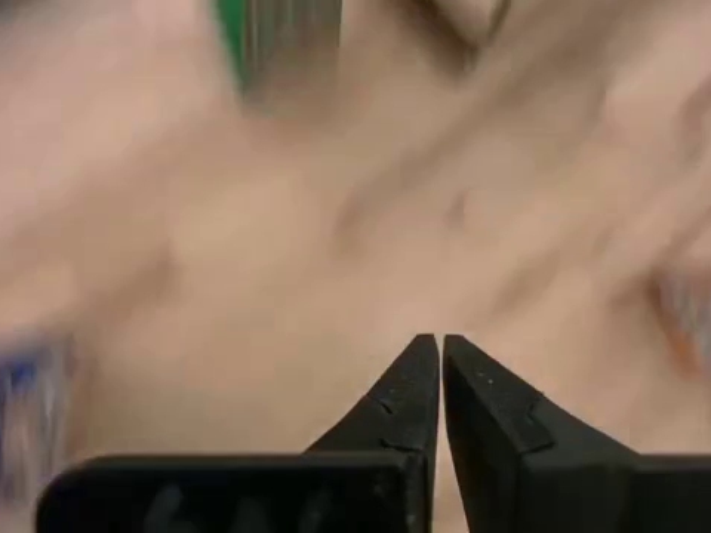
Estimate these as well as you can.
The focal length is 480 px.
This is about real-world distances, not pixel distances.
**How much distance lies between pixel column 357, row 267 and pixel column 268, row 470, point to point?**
28 cm

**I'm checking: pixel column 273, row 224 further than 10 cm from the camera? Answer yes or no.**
yes

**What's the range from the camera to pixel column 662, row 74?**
36 cm

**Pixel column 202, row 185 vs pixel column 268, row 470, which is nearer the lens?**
pixel column 268, row 470

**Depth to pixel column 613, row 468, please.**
4 cm

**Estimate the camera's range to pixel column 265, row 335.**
30 cm

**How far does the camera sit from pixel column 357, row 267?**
31 cm

